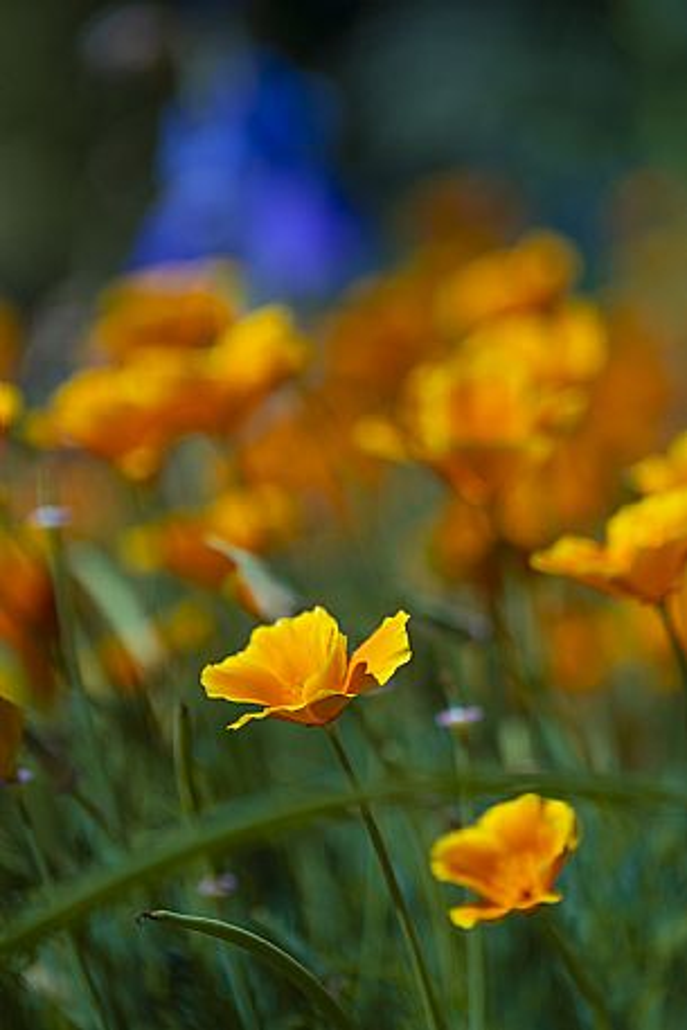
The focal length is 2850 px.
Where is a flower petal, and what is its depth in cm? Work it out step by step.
Location: (379, 654)
Edges: (350, 693), (408, 616)
Size in the image = sqrt((408 - 350)^2 + (693 - 616)^2) = 96 px
Actual size: about 2.5 cm
Distance from the camera = focal length * actual size / size in the image = 2850 * 2.5 / 96 = 74.2 cm
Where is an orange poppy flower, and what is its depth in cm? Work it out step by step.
Location: (307, 668)
Edges: (206, 690), (408, 645)
Size in the image = sqrt((408 - 206)^2 + (690 - 645)^2) = 207 px
Actual size: about 5.3 cm
Distance from the camera = focal length * actual size / size in the image = 2850 * 5.3 / 207 = 73.0 cm
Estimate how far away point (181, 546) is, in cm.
92.0
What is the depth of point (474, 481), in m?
0.926
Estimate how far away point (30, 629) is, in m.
0.935
